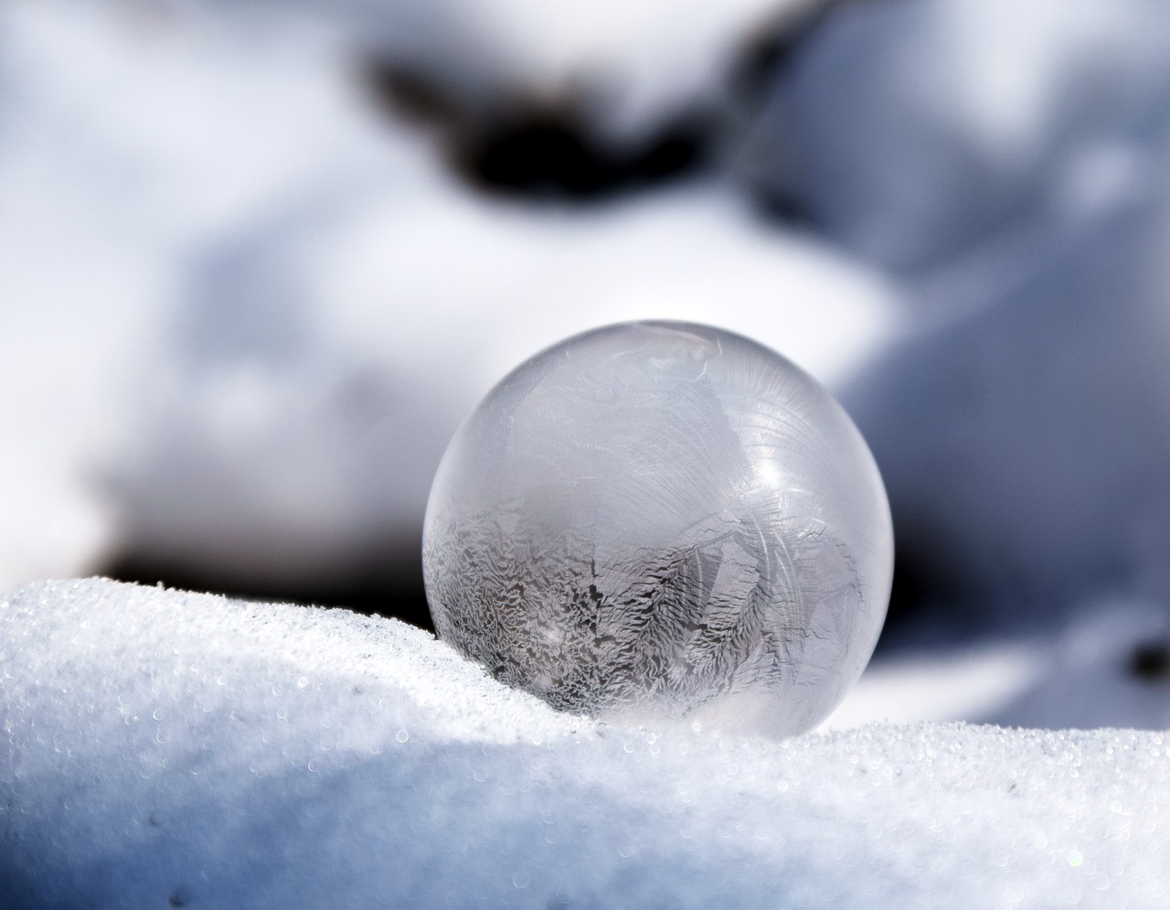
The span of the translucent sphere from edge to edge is 44 millimeters.
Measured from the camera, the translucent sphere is 157 millimeters away.
